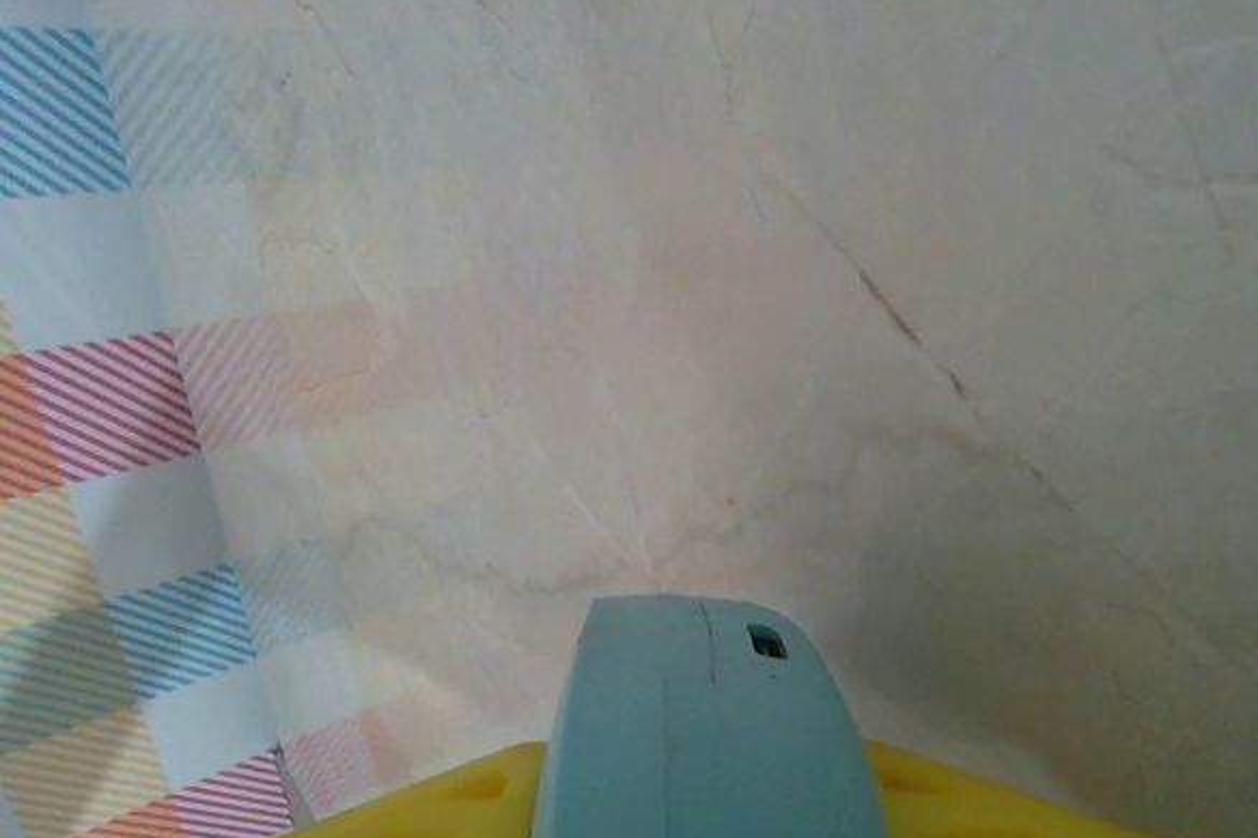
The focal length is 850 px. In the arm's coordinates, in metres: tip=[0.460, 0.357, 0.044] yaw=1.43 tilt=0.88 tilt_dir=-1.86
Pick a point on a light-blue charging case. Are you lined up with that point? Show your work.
Light-blue charging case: at (711, 811)
Where the gripper would land if lowered vertically: (857, 687)
Error right in the image ≈ 0.019 m, after correcting for the viewing angle (in raw pixels, the point is left of the landing spot)
Error up in the image ≈ 0.018 m, after correcting for the viewing angle (in raw pixels, the point is below the landing spot)
Image right, in the arm's axes = (cos(yaw), sin(yaw)) = (cos(1.43), sin(1.43)) = (0.140, 0.990)
Image up, in the arm's axes = (-sin(yaw), cos(yaw)) = (-0.990, 0.140)
Move = error right · image right + error up · image up = 0.019 · (0.140, 0.990) + 0.018 · (-0.990, 0.140) = (-0.015, 0.021) m
Goal = tip + move = (0.460, 0.357) + (-0.015, 0.021) = (0.445, 0.378) m
Distance to move = √((-0.015)² + 0.021²) = 0.026 m
Lined up (within 0.02 m)? 0.026 ≥ 0.02, so no
